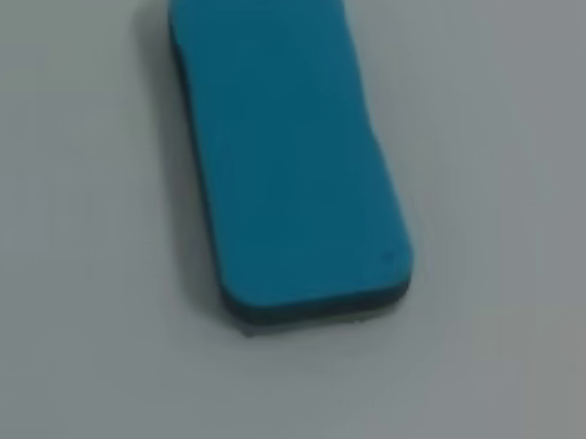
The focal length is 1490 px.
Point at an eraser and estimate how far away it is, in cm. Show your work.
Location: (291, 146)
Opposite edges: (194, 162), (370, 126)
Size in pixels = √((370 - 194)² + (162 - 126)²) = 180 px
Physical size ≈ 4.5 cm
Distance = focal length × physical size / size in pixels = 1490 × 4.5 / 180 = 37.2 cm
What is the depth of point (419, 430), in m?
0.35
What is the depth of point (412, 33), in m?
0.42
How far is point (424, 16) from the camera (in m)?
0.43
